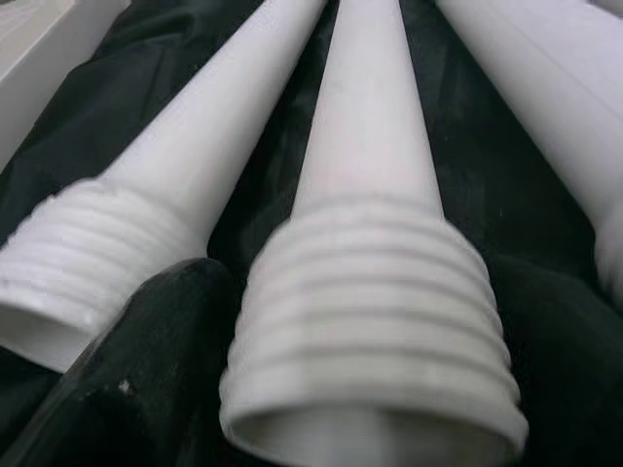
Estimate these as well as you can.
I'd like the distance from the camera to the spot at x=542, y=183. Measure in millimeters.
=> 109 mm
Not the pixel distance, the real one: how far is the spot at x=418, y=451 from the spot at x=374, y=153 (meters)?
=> 0.059 m
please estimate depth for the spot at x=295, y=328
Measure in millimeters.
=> 58 mm
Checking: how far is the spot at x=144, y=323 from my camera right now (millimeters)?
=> 62 mm
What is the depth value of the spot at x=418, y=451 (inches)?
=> 2.5 in
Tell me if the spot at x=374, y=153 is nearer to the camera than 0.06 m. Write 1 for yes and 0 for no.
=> 0
